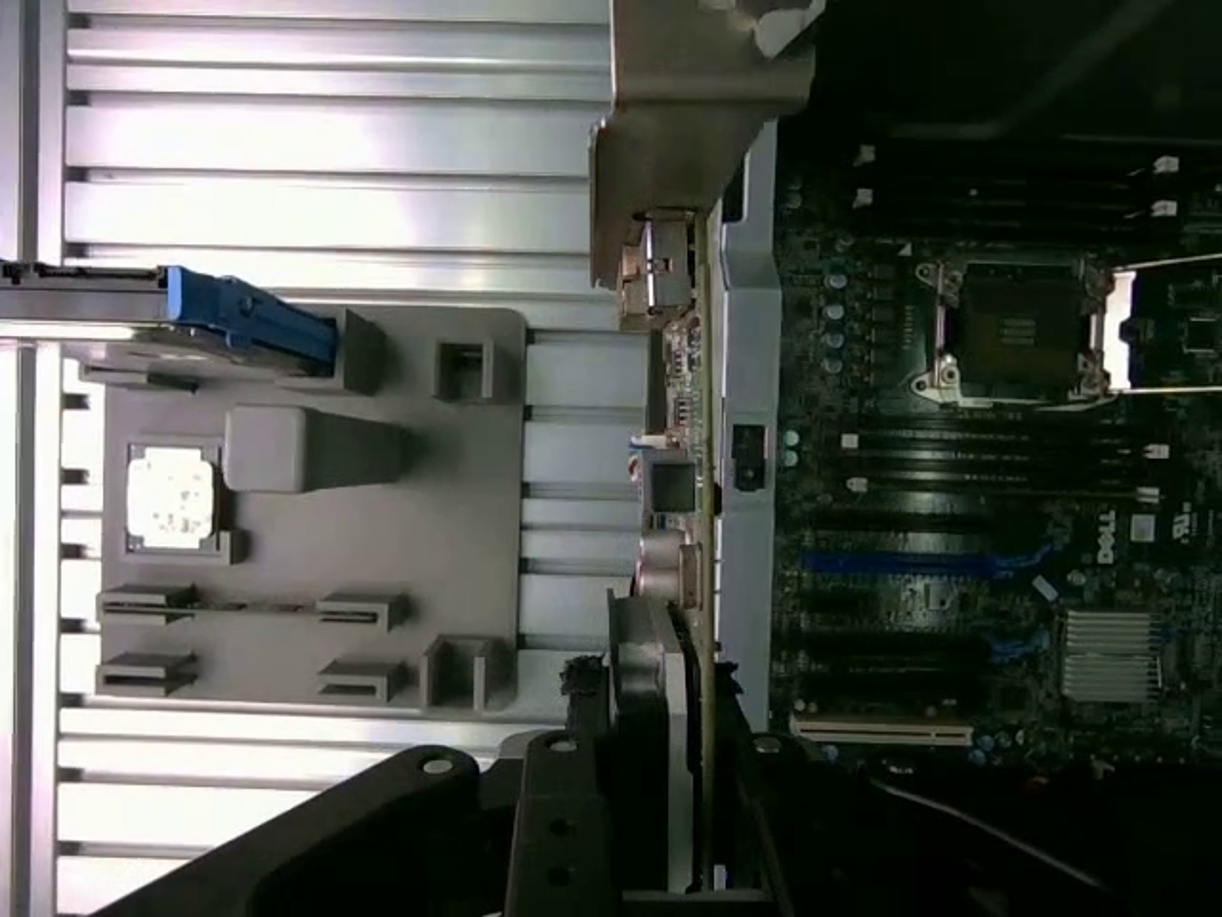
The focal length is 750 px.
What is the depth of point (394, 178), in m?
0.393
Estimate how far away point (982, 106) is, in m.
0.338
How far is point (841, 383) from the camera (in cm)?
37.1
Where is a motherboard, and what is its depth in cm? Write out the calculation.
Location: (999, 587)
Edges: (995, 762), (1002, 145)
Size in the image = √((1002 − 995)² + (762 − 145)²) = 617 px
Actual size ≈ 30.6 cm
Depth = focal length × actual size ÷ size in the image = 750 × 30.6 ÷ 617 = 37.2 cm
